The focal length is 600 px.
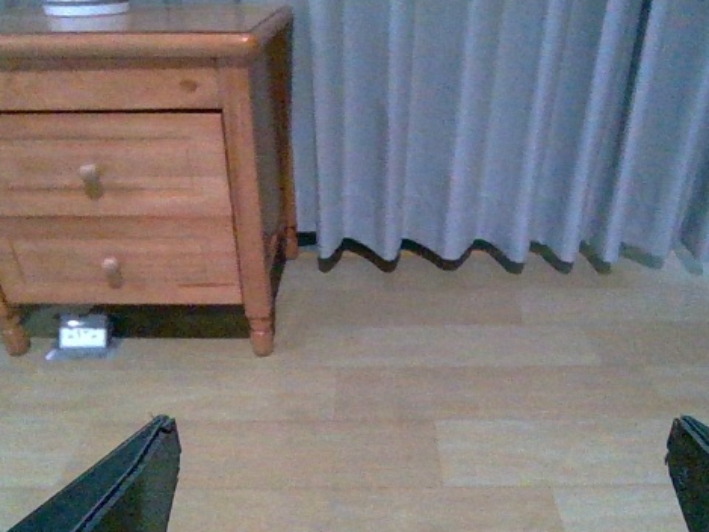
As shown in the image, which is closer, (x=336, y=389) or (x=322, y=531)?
(x=322, y=531)

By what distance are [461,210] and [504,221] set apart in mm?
89

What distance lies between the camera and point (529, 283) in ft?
4.032

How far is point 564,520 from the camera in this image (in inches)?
28.06

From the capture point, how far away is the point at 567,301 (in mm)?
1165

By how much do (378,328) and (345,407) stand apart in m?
0.222

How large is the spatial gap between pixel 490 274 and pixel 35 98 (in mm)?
871

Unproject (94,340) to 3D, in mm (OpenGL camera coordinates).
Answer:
(-432, -125, -1005)

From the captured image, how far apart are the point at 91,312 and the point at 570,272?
0.933 meters

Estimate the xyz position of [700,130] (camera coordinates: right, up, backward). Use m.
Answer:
(0.570, 0.222, -0.984)

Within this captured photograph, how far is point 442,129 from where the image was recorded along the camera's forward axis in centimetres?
107.4

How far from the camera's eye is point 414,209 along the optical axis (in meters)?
1.161

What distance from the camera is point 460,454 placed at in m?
0.821

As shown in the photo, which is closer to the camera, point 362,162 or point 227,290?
point 227,290

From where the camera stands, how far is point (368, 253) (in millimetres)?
1315

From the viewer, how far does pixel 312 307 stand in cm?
115.9

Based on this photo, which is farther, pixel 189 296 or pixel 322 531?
pixel 189 296

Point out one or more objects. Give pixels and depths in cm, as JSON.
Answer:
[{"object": "drawer", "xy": [85, 163], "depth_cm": 83.0}]
